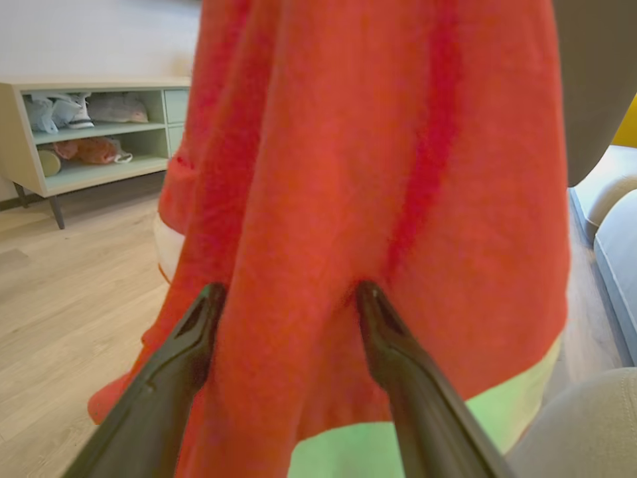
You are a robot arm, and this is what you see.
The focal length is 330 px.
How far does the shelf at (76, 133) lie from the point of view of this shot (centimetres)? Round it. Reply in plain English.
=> Looking through the camera, the shelf at (76, 133) is about 116 centimetres away.
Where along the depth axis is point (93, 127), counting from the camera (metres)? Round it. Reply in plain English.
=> Point (93, 127) lies at roughly 1.24 metres from the camera.
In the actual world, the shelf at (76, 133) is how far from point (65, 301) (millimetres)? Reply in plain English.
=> Measured in 3D, the distance from the shelf at (76, 133) to point (65, 301) is 712 millimetres.
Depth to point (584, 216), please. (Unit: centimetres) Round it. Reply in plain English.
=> Point (584, 216) lies at roughly 157 centimetres from the camera.
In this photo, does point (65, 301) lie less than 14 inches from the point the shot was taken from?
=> No.
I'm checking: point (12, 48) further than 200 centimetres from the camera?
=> No.
